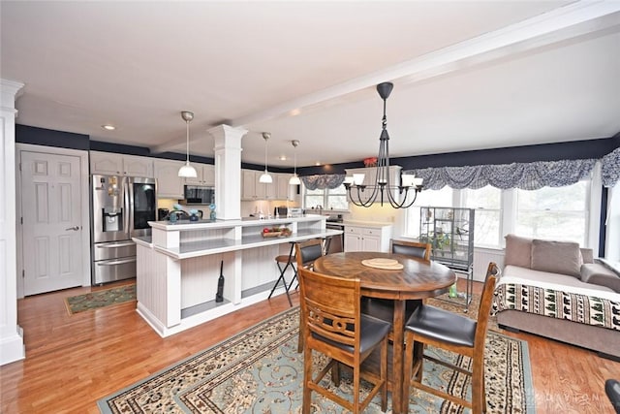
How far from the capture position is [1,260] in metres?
2.29

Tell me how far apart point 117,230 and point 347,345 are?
4.47 m

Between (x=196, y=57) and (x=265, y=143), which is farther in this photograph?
(x=265, y=143)

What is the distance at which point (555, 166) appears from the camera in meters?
4.07

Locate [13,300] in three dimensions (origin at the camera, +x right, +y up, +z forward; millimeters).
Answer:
(-2623, -822, 2373)

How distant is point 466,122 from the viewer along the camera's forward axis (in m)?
3.27

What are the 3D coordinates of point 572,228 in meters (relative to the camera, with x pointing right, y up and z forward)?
(4.04, -0.33, 4.14)

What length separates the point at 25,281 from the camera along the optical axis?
3.72 m

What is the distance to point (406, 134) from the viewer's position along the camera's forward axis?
12.8ft

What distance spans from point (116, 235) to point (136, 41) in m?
3.80

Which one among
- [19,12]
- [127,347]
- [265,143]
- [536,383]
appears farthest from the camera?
[265,143]

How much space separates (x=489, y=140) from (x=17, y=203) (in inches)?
267

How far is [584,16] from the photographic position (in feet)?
4.40

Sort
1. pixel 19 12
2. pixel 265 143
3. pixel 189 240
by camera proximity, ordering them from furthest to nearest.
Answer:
pixel 265 143 → pixel 189 240 → pixel 19 12

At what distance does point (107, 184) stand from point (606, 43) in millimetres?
5799

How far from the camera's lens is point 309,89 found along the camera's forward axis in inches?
96.3

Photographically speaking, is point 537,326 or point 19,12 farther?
point 537,326

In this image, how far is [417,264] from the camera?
240cm

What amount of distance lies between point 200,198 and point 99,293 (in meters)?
2.50

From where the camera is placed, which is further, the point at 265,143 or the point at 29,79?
the point at 265,143

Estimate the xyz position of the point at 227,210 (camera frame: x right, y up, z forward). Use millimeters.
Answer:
(-1061, -50, 3439)

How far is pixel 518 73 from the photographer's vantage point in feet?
6.69

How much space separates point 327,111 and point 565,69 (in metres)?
1.99
